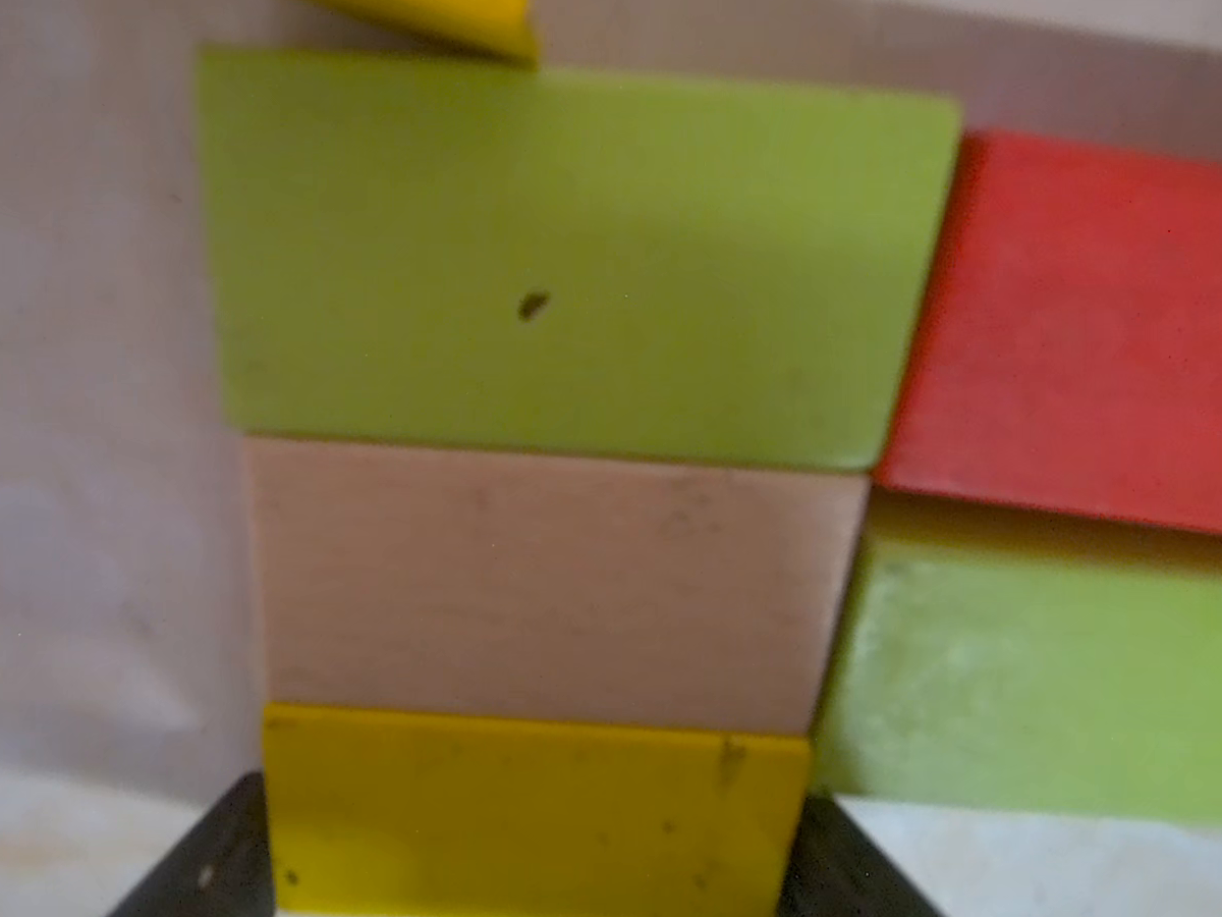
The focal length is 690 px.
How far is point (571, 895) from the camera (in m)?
0.08
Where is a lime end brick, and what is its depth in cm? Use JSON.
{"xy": [566, 265], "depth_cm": 5.7}
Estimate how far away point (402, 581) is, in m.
0.07
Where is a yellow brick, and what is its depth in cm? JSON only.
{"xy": [536, 835], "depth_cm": 7.8}
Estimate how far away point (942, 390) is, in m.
0.06
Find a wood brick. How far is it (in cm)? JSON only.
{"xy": [546, 581], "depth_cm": 6.8}
